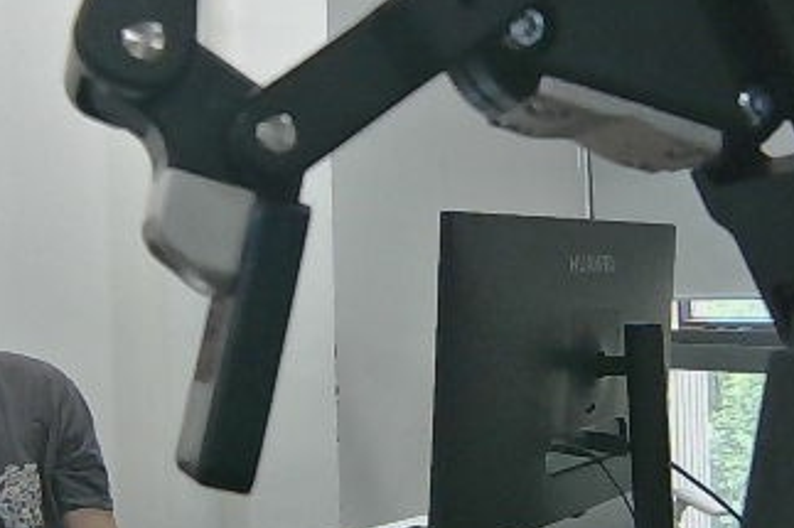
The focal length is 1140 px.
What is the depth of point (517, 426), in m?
1.122
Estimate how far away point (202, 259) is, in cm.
13.8
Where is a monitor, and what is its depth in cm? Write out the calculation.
Location: (551, 340)
Endpoints: (551, 525), (563, 218)
Size in the image = sqrt((563 - 551)^2 + (525 - 218)^2) = 307 px
Physical size ≈ 32.0 cm
Depth = focal length * physical size / size in the image = 1140 * 32.0 / 307 = 118.8 cm
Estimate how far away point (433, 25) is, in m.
0.141
